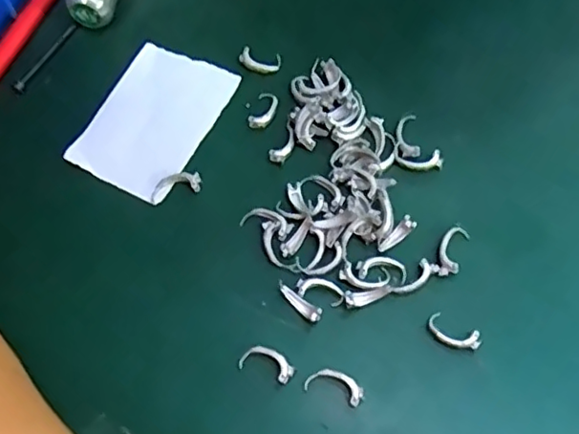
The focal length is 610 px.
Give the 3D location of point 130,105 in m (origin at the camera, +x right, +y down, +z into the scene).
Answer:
(-0.078, -0.054, 0.295)

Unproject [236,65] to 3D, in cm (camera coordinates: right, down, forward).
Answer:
(-2.6, -7.4, 29.7)

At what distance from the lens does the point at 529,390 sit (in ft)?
0.782

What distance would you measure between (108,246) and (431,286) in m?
0.141

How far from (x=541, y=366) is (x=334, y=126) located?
5.30 inches

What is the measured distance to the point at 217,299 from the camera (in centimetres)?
25.4

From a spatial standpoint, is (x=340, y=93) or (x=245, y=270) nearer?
(x=245, y=270)

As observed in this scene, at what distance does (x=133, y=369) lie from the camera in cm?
24.4

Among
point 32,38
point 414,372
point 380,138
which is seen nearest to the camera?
point 414,372

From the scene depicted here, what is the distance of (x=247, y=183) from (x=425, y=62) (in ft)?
0.352

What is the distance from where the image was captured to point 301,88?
0.291 metres

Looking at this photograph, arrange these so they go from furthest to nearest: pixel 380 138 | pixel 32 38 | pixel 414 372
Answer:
pixel 32 38, pixel 380 138, pixel 414 372

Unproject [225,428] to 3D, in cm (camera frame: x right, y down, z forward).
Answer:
(-2.5, 8.3, 23.7)

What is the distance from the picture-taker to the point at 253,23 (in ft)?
1.003

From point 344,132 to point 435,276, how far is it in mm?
78

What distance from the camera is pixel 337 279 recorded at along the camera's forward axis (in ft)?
0.837

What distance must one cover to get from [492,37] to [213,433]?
0.226m

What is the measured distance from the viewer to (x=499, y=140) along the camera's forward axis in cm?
28.1

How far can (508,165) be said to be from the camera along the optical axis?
0.275 m

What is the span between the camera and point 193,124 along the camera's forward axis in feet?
0.953

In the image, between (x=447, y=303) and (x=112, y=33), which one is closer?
(x=447, y=303)

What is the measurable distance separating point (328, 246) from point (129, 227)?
0.090 meters

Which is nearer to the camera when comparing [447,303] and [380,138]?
[447,303]
